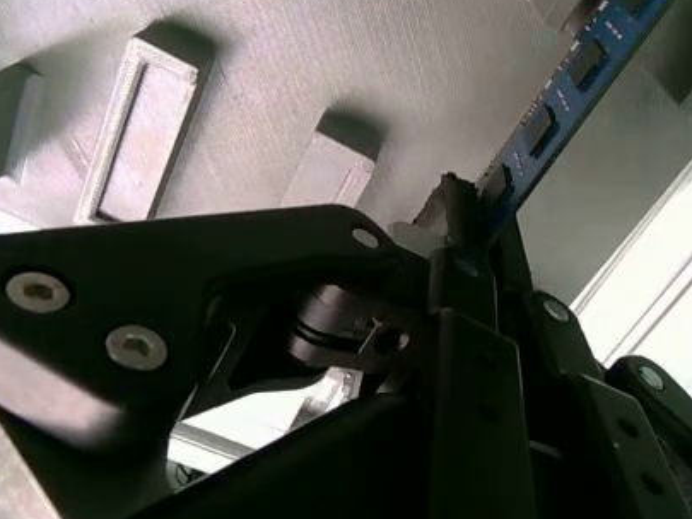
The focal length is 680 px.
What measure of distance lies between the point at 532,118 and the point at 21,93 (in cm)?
13.0

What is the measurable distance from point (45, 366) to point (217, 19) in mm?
119

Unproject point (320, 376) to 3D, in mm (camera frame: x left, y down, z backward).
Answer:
(4, 20, -116)

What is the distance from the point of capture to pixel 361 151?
6.73 inches

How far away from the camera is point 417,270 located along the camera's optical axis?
0.123 meters

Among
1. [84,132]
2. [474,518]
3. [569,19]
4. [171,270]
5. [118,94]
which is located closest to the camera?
[474,518]

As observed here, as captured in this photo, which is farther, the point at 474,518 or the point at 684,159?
the point at 684,159

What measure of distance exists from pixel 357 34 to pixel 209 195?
6.2cm

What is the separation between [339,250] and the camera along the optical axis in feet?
0.360

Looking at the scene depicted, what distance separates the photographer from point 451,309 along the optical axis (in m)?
0.102

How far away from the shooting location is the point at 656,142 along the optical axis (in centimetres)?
16.8

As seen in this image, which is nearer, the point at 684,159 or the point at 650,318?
the point at 684,159

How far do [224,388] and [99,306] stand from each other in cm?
2.9

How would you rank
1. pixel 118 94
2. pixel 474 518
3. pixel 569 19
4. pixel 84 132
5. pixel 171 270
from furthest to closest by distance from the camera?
pixel 84 132, pixel 118 94, pixel 569 19, pixel 171 270, pixel 474 518

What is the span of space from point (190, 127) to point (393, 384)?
11.0 centimetres

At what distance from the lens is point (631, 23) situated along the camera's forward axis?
0.124 metres

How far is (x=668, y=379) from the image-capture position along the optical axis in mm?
119

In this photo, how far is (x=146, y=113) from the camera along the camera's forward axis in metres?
0.173

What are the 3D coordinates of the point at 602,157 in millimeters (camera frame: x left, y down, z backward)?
(-67, -27, -172)

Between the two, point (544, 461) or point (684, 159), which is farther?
point (684, 159)

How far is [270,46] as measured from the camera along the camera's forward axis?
6.69 inches

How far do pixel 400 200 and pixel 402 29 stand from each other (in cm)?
4.6

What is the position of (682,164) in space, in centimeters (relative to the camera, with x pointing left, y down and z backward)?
(-8.8, -2.5, -17.0)
